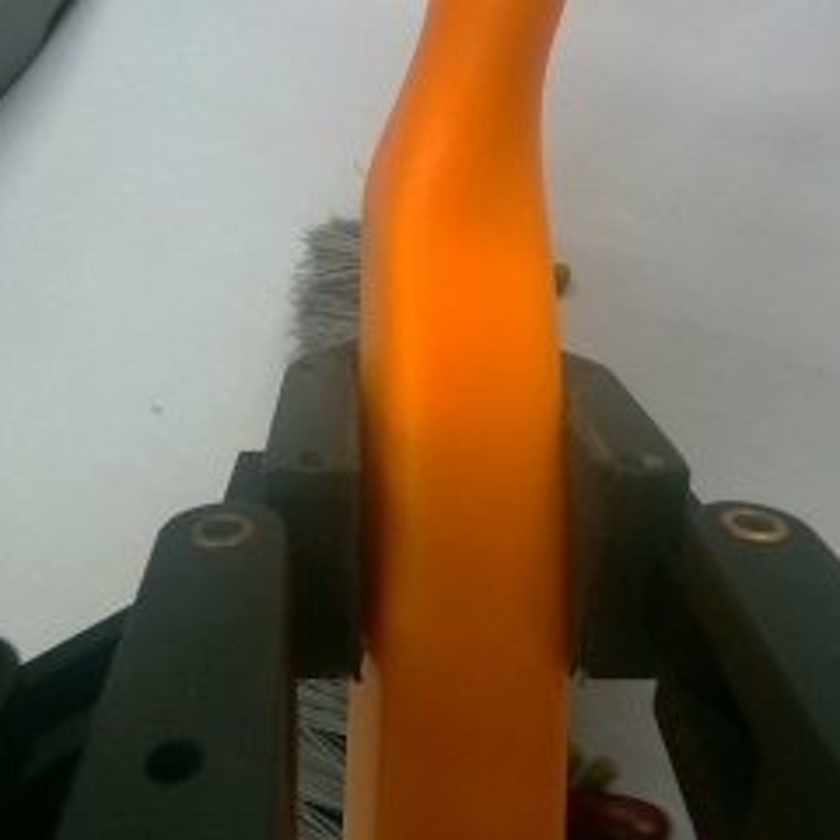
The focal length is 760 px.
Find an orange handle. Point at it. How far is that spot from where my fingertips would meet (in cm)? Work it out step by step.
Where the fingertips would meet: at (447, 464), depth ≈ 11.2 cm
Orange handle: at (456, 712), depth ≈ 7.8 cm
Ahead = object depth - fingertip depth = 7.8 - 11.2 = -3.4 cm
Right of the fingertips ≈ -0.2 cm
Down from the fingertips ≈ 2.3 cm
Distance = sqrt(ahead^2 + right^2 + down^2) = sqrt((-3.4)^2 + (-0.2)^2 + 2.3^2) = 4.1 cm
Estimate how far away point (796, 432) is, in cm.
12.2
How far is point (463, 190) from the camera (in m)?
0.080
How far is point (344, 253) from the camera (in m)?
0.161
